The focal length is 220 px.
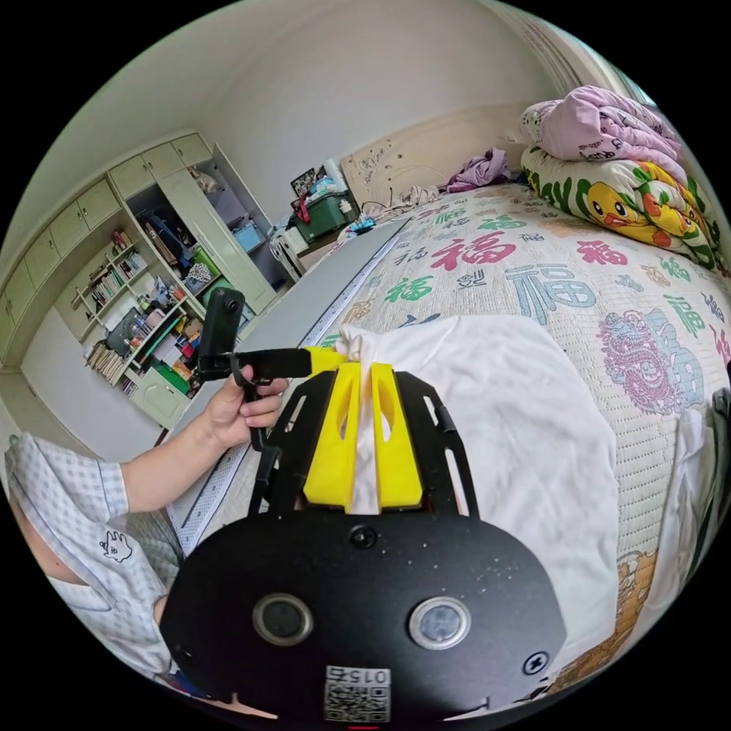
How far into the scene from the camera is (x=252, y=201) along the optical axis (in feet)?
8.525

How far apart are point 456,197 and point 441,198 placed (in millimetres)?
230

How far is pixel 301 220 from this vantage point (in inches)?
89.14

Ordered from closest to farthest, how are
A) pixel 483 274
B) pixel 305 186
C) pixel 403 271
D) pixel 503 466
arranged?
1. pixel 503 466
2. pixel 483 274
3. pixel 403 271
4. pixel 305 186

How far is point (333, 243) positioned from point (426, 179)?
117.6 cm

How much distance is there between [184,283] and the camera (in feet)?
7.301

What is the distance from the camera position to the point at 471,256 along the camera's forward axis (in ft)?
1.858

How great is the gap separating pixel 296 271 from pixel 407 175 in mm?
1791

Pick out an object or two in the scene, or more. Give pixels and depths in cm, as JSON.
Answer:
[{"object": "cream-white cloth", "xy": [497, 426], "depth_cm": 24.6}]

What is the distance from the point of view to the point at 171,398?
2105 millimetres

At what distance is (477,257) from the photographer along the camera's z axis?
547 millimetres

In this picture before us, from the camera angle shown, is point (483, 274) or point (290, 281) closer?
point (483, 274)

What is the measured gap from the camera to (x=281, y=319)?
89.2cm

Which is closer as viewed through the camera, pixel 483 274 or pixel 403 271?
pixel 483 274

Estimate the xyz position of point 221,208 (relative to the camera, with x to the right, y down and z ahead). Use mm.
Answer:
(-2370, -2602, 2566)

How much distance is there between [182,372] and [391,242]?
324.0cm

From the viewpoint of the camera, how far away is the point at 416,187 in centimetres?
148.2

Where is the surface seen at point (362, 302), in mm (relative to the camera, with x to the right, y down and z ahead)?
(-9, -198, 662)
